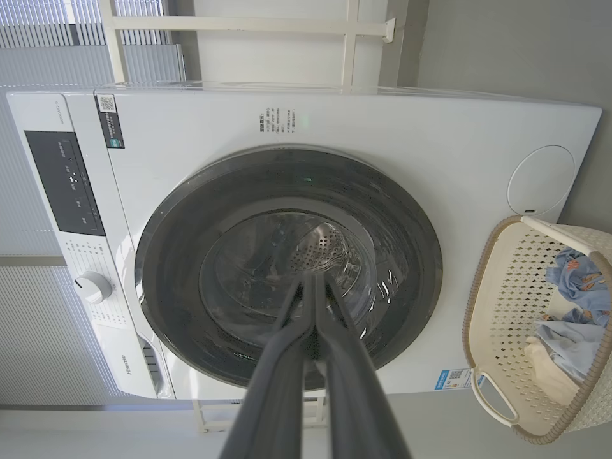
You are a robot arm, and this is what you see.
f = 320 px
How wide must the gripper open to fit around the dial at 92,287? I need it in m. Just about 0.054 metres.
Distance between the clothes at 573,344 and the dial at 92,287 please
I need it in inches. Estimated: 27.8 inches.
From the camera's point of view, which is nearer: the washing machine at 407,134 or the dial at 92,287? The washing machine is closer to the camera.
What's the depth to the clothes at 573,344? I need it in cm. About 40.6 centimetres from the camera.
